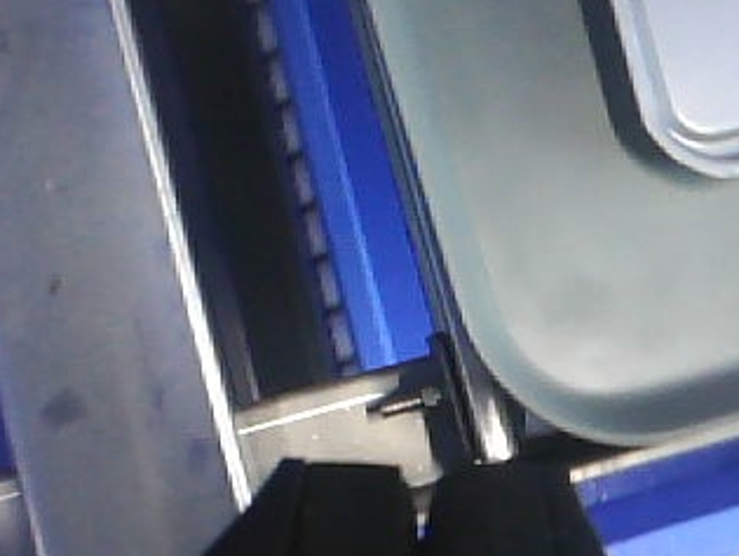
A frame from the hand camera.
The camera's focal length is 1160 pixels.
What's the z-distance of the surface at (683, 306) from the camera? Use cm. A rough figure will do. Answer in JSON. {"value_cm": 22}
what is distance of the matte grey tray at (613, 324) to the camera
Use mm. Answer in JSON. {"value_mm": 218}
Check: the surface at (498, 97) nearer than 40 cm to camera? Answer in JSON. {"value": true}
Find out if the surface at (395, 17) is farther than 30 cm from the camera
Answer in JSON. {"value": false}
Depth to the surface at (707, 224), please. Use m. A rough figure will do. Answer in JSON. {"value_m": 0.22}
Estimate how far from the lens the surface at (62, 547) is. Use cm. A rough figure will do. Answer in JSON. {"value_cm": 20}
